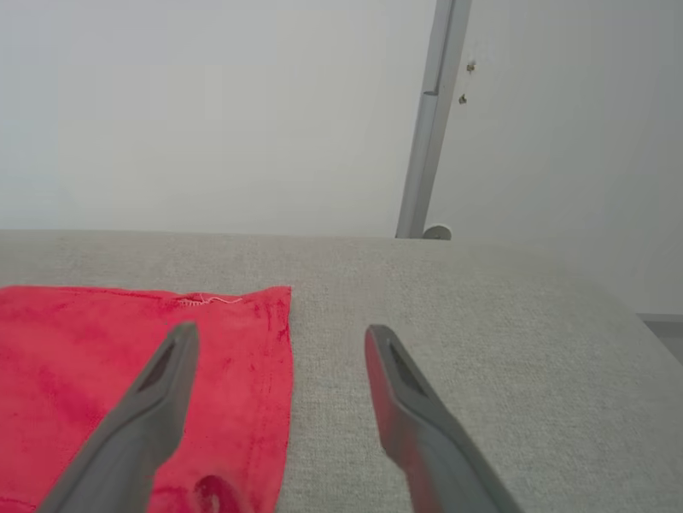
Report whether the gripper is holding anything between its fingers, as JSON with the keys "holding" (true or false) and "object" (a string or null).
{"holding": false, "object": null}

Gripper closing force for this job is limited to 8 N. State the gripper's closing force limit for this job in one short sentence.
The closing force limit is 8 N.

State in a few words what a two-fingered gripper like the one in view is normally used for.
grasping and moving objects

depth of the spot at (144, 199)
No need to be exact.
55 cm.

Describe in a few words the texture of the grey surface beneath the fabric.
fine, speckled, fabric-like weave

